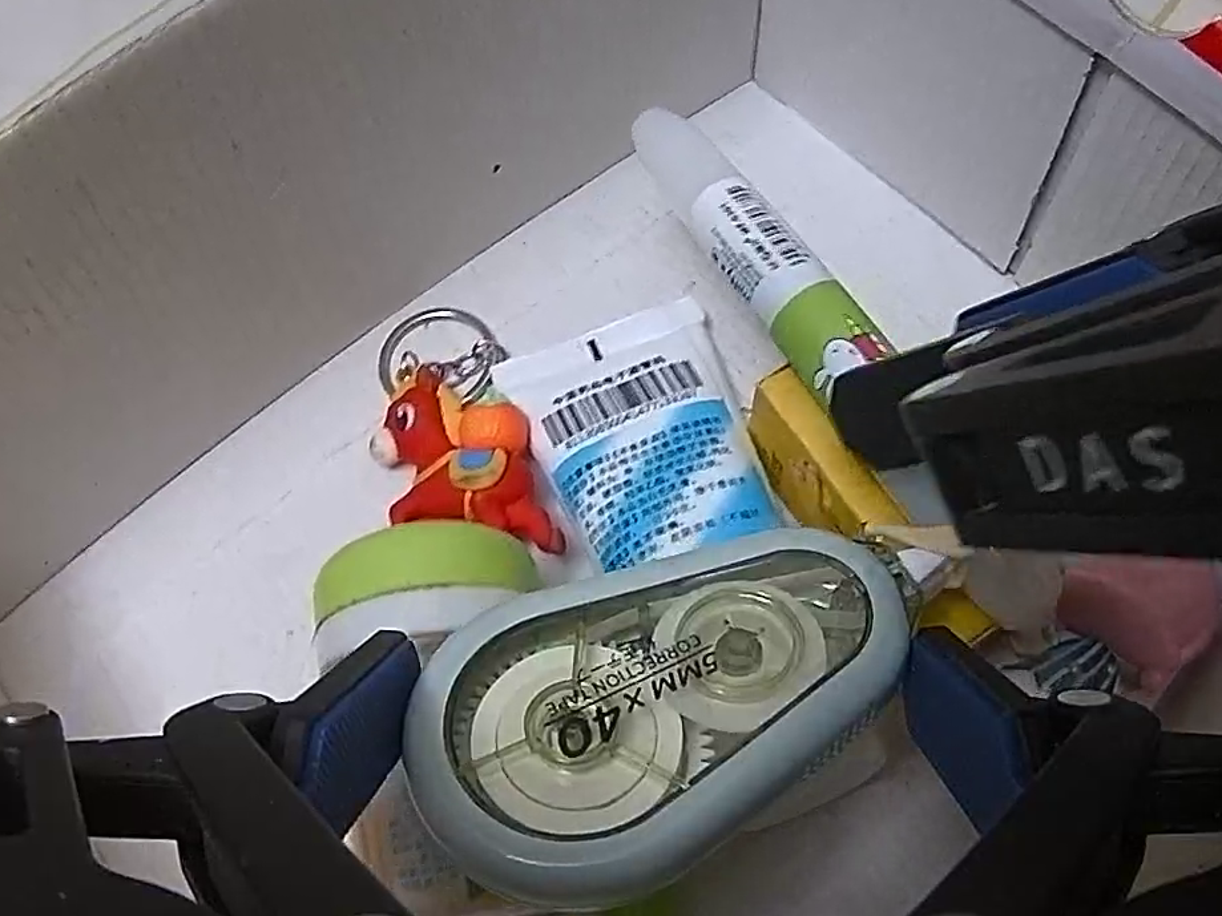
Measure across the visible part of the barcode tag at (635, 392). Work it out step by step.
True size ≈ 3.7 cm
Edge pixels: (545, 430), (697, 367)
Size in the image = √((697 - 545)² + (430 - 367)²) = 165 px
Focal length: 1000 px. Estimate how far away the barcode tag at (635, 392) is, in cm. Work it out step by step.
Distance = focal length · true size / size in the image = 1000 · 3.7 / 165 = 22.4 cm
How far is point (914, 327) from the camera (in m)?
0.25
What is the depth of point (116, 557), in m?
0.22
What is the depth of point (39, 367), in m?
0.17
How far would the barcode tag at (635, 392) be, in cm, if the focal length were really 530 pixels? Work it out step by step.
Distance = focal length · true size / size in the image = 530 · 3.7 / 165 = 11.9 cm
